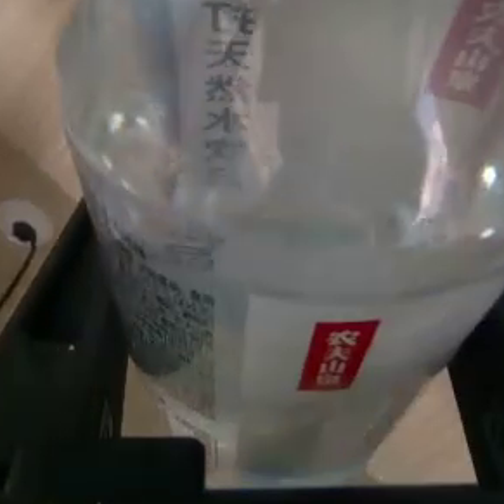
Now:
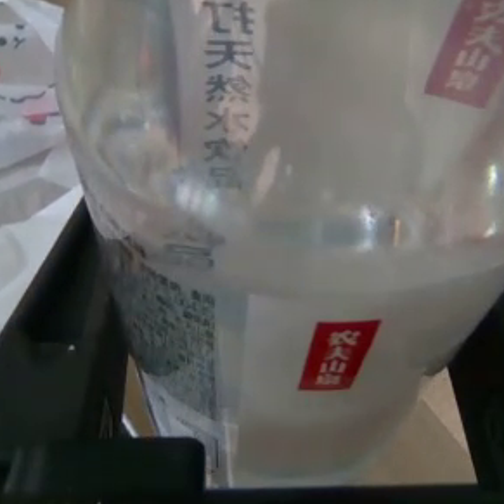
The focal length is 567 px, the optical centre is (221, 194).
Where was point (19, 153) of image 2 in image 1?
out of view
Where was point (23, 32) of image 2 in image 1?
out of view
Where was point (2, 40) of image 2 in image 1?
out of view
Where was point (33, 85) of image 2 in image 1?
out of view
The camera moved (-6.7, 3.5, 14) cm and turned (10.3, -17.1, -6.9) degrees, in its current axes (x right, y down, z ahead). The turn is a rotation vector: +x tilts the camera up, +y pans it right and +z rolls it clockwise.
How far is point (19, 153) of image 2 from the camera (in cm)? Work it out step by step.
Match in image 1: out of view, so can't triangulate
Estimated depth ≈ 36.1 cm
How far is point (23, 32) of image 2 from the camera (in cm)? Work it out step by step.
Match in image 1: out of view, so can't triangulate
Estimated depth ≈ 34.9 cm
